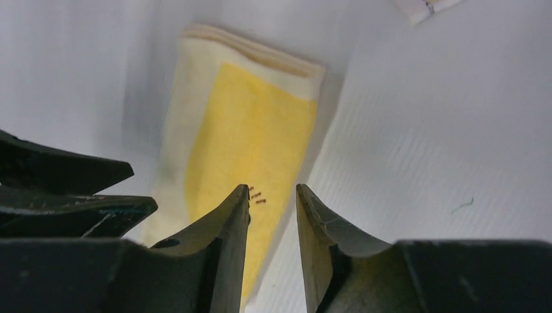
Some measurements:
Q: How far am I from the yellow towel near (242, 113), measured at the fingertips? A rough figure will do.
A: 0.09 m.
